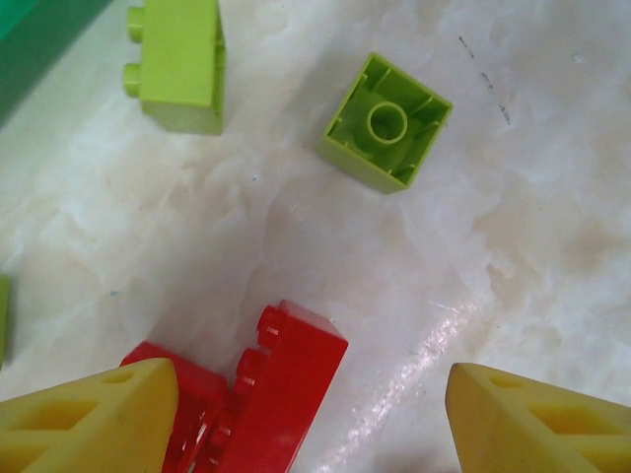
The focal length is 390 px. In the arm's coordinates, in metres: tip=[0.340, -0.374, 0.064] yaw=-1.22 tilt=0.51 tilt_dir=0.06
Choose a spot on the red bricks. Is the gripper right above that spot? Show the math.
Red bricks: pixel (286, 380)
Spot straight below the gripper: (303, 363)
Offset right in the picture ≈ -0.005 m
Offset up in the picture ≈ -0.005 m
Picture right, in the arm's axes = (cos(yaw), sin(yaw)) = (cos(-1.22), sin(-1.22)) = (0.344, -0.939)
Picture up, in the arm's axes = (-sin(yaw), cos(yaw)) = (0.939, 0.344)
Move = offset right * picture right + offset up * picture up = -0.005 * (0.344, -0.939) + (-0.005) * (0.939, 0.344) = (-0.006, 0.003) m
Goal = tip + move = (0.340, -0.374) + (-0.006, 0.003) = (0.334, -0.371) m
Length of the move = sqrt((-0.006)^2 + 0.003^2) = 0.007 m
Lined up (within 0.02 m)? 0.007 < 0.02, so yes
